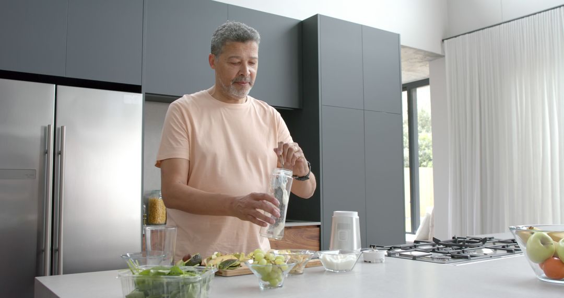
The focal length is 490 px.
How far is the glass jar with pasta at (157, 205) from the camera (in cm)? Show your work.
Endpoints: (156, 190), (156, 224)
Actual size ≈ 23.6 cm
Size in pixels = 224 - 190 = 34 px
Depth = focal length · actual size / size in pixels = 490 · 23.6 / 34 = 340.1 cm
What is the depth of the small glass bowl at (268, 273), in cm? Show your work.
Endpoints: (246, 263), (294, 265)
Actual size ≈ 11.4 cm
Size in pixels = √((294 - 246)² + (265 - 263)²) = 48 px
Depth = focal length · actual size / size in pixels = 490 · 11.4 / 48 = 116.4 cm
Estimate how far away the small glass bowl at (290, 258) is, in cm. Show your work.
Endpoints: (273, 252), (314, 252)
Actual size ≈ 11.3 cm
Size in pixels = 314 - 273 = 41 px
Depth = focal length · actual size / size in pixels = 490 · 11.3 / 41 = 135.0 cm
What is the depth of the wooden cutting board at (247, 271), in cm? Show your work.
Endpoints: (216, 273), (320, 261)
Actual size ≈ 29.1 cm
Size in pixels = √((320 - 216)² + (273 - 261)²) = 105 px
Depth = focal length · actual size / size in pixels = 490 · 29.1 / 105 = 135.8 cm
